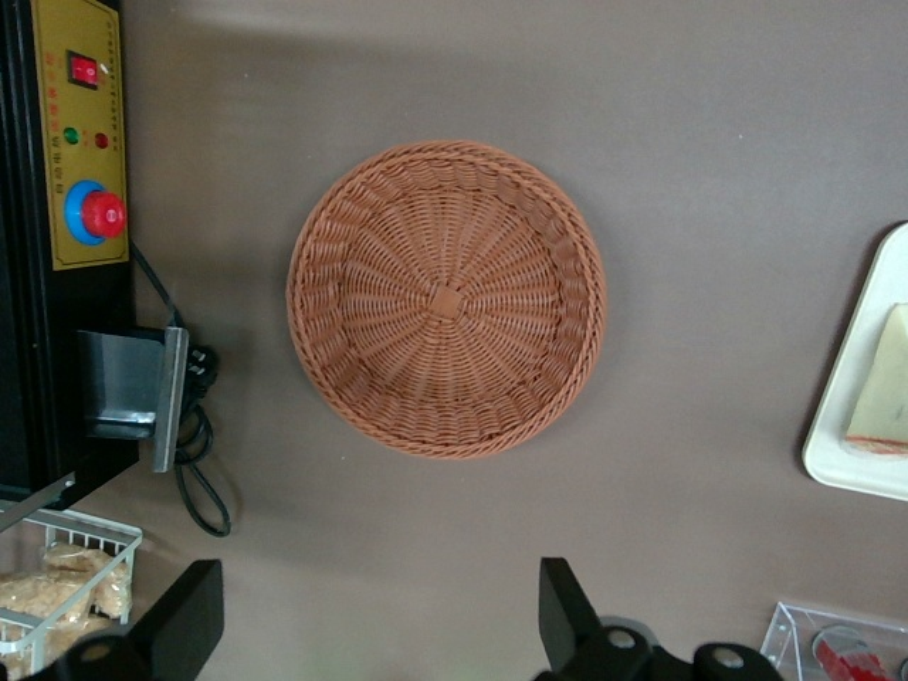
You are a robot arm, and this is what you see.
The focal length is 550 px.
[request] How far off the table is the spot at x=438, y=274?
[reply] 0.018 metres
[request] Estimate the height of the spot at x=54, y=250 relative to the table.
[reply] 0.111 metres
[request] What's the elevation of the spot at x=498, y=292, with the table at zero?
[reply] 0.018 metres
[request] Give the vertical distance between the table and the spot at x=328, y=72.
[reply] 0.000 metres
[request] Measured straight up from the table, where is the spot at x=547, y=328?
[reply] 0.018 metres
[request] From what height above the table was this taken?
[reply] 0.545 metres
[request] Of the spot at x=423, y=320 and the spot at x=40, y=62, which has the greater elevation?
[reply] the spot at x=40, y=62
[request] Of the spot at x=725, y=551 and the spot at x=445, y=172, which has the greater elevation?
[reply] the spot at x=445, y=172
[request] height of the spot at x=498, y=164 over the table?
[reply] 0.053 metres
